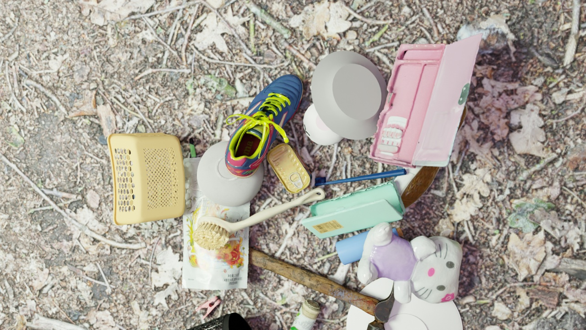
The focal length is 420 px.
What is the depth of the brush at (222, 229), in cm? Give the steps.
Opposite edges: (194, 231), (324, 198)
Actual size parallel to the image plane ≈ 26.3 cm
Size in the image = √((324 − 194)² + (231 − 198)²) = 134 px
Depth = focal length × actual size ÷ size in the image = 420 × 26.3 ÷ 134 = 82.4 cm
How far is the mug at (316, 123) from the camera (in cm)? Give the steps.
Opposite edges: (307, 108), (337, 143)
Actual size parallel to the image plane ≈ 8.9 cm
Size in the image = √((337 − 307)² + (143 − 108)²) = 46 px
Depth = focal length × actual size ÷ size in the image = 420 × 8.9 ÷ 46 = 81.3 cm
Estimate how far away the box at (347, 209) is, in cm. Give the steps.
Opposite edges: (302, 224), (400, 198)
Actual size parallel to the image plane ≈ 19.0 cm
Size in the image = √((400 − 302)² + (224 − 198)²) = 101 px
Depth = focal length × actual size ÷ size in the image = 420 × 19.0 ÷ 101 = 79.0 cm
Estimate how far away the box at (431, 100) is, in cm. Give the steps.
Opposite edges: (481, 34), (371, 158)
Actual size parallel to the image plane ≈ 29.2 cm
Size in the image = √((481 − 371)² + (158 − 34)²) = 166 px
Depth = focal length × actual size ÷ size in the image = 420 × 29.2 ÷ 166 = 73.9 cm
